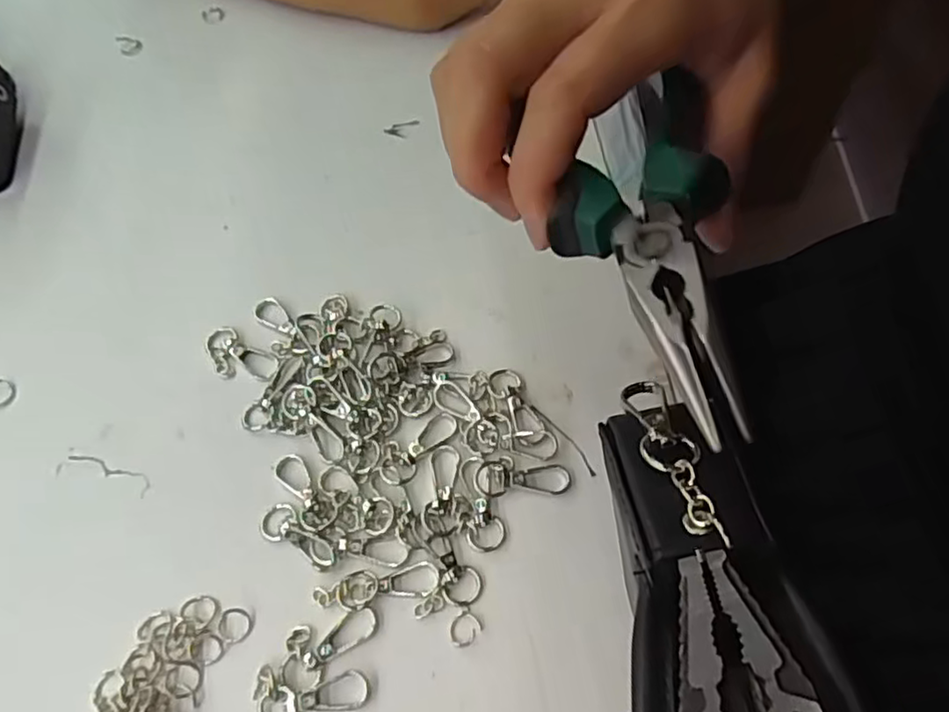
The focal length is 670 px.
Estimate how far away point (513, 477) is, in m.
0.28
